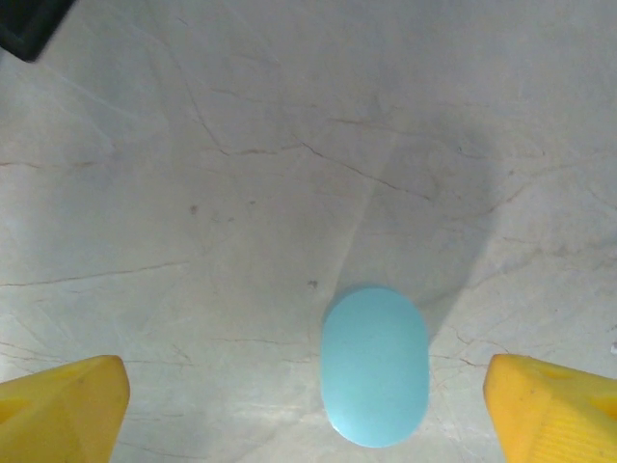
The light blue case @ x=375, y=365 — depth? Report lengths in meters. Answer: 0.136 meters
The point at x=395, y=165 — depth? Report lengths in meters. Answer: 0.164 meters
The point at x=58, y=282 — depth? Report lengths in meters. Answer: 0.162 meters
